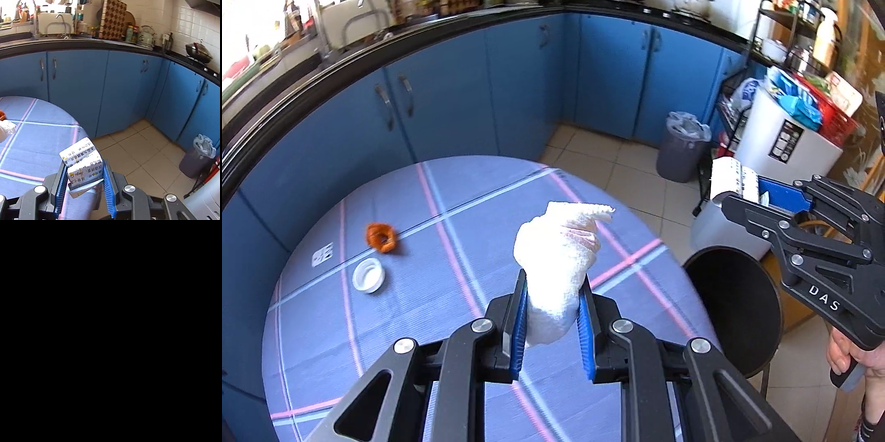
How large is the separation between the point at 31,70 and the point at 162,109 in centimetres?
122.4

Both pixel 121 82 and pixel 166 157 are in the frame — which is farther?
pixel 166 157

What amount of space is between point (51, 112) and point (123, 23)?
1.245m

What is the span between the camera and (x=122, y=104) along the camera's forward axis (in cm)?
112.5

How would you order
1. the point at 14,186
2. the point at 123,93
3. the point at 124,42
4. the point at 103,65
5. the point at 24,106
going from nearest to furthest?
the point at 14,186, the point at 24,106, the point at 103,65, the point at 123,93, the point at 124,42

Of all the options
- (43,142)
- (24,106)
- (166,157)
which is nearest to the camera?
(43,142)

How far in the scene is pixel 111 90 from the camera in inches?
37.93

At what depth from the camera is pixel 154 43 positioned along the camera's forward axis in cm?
143.9

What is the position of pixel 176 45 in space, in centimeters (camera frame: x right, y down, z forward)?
(88.1, -83.7, 152.0)

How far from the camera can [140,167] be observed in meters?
1.012

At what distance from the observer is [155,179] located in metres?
0.931

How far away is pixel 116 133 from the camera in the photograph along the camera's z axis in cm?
129.3

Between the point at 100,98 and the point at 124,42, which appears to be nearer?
the point at 100,98

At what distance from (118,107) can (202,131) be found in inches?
32.17

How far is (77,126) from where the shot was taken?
353 mm

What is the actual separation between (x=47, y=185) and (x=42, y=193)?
12 millimetres

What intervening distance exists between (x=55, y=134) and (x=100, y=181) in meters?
0.248

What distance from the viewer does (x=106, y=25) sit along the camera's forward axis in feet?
3.502

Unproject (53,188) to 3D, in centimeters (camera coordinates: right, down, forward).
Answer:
(-3.3, 4.8, 7.0)

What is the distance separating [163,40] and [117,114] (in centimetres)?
107.6

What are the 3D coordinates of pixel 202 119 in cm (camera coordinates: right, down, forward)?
(83.6, 4.9, 104.9)

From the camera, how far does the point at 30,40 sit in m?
0.837

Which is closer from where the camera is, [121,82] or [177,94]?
[121,82]
